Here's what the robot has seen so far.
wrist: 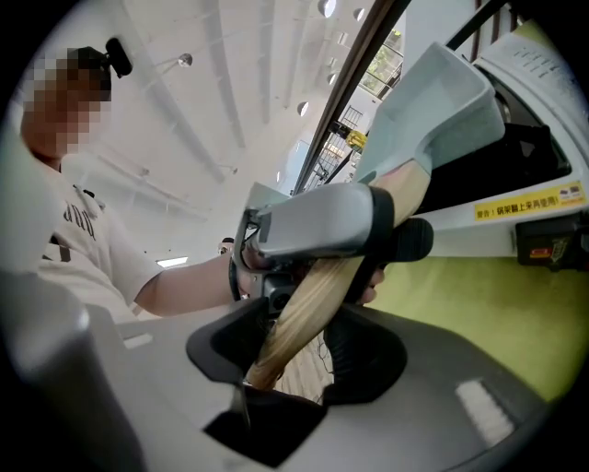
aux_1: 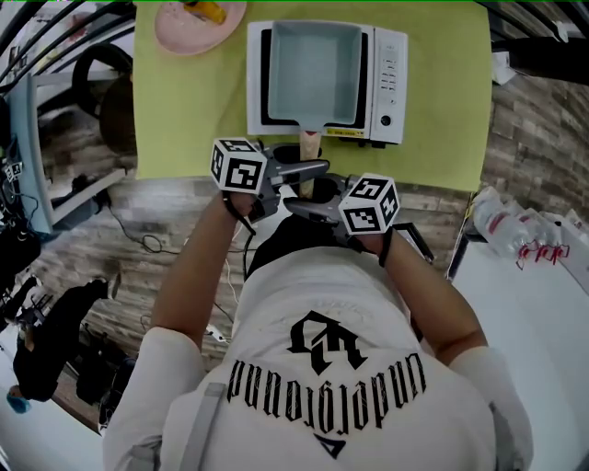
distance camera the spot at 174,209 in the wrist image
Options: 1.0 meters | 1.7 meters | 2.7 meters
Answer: 2.7 meters
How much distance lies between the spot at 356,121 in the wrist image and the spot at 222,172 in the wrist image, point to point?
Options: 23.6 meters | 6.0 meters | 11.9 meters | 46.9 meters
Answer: 6.0 meters
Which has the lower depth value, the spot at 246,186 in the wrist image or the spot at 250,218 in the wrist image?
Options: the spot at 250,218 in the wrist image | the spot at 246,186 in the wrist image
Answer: the spot at 250,218 in the wrist image
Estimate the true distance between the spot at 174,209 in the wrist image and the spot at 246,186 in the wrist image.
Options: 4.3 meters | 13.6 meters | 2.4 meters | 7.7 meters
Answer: 2.4 meters
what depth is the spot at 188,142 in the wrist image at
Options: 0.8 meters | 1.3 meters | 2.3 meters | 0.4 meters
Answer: 2.3 meters
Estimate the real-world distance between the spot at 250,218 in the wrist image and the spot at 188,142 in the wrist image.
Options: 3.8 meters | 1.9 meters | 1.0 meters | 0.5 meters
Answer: 3.8 meters
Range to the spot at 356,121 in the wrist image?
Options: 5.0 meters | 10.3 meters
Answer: 5.0 meters
